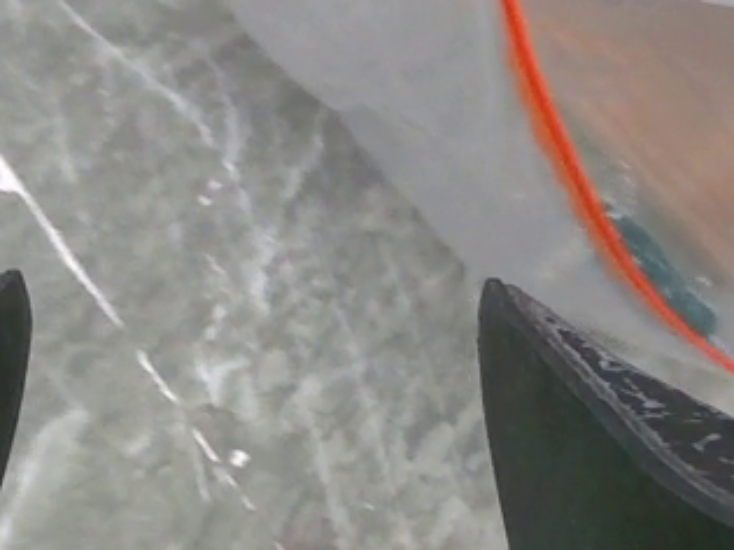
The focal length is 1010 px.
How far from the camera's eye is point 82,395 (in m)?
0.42

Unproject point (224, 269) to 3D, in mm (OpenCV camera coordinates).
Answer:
(-67, -3, 465)

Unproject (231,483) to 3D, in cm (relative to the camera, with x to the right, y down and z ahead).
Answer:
(-5.8, 8.7, 42.8)

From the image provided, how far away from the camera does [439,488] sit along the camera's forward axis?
46.0 cm

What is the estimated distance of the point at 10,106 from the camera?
1.500ft

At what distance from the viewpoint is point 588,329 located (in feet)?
1.72

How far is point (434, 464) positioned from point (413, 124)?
175mm

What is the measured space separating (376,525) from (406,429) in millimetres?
45

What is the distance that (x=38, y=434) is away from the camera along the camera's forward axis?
0.41 meters

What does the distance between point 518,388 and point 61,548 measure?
1.036ft

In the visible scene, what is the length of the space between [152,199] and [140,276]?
39mm

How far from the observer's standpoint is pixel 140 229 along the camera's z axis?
0.46m

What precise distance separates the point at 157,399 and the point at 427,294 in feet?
0.47

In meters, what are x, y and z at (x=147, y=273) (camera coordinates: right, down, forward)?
(-0.099, -0.001, 0.450)

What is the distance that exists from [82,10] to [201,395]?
0.675 feet

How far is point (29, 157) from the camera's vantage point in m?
0.45

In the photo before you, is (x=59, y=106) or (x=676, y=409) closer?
(x=676, y=409)

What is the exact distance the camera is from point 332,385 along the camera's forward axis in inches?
18.15

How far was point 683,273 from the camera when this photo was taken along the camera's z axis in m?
0.55

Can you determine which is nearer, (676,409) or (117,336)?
(676,409)
